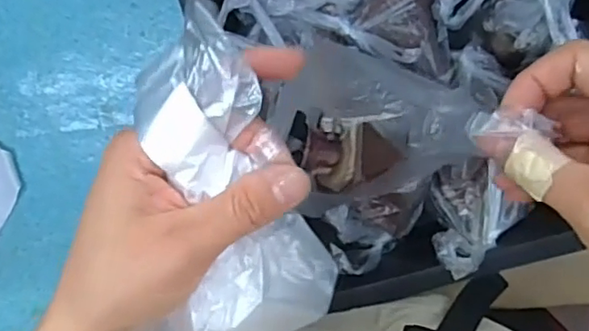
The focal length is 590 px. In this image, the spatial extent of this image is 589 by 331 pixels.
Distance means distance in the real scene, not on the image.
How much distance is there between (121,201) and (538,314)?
420 mm

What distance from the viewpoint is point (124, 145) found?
0.806ft

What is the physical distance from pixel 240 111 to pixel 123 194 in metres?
0.06

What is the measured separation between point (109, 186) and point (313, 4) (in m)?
0.24

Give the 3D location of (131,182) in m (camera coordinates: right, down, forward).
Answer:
(-0.065, 0.006, 0.240)

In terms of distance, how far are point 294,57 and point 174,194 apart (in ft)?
0.27

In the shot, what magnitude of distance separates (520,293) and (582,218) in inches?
13.25

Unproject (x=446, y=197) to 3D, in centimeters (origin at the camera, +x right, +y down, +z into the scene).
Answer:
(11.9, 2.4, 45.5)

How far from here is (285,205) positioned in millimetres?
235

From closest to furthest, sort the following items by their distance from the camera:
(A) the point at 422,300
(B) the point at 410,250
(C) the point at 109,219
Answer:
(C) the point at 109,219
(A) the point at 422,300
(B) the point at 410,250

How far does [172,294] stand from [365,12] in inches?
10.89

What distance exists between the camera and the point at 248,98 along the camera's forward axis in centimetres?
23.8

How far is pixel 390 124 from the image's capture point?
40.7 centimetres

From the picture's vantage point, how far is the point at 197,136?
0.24m

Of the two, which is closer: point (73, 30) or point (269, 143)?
point (269, 143)

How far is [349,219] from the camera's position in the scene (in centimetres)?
47.6

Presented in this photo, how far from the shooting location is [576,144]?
0.855ft

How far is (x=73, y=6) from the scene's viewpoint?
530 mm

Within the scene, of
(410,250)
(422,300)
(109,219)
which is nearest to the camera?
(109,219)

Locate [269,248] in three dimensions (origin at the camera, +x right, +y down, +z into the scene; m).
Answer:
(-0.011, 0.036, 0.258)

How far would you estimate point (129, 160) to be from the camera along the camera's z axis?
24.3 centimetres

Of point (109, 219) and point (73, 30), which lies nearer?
point (109, 219)
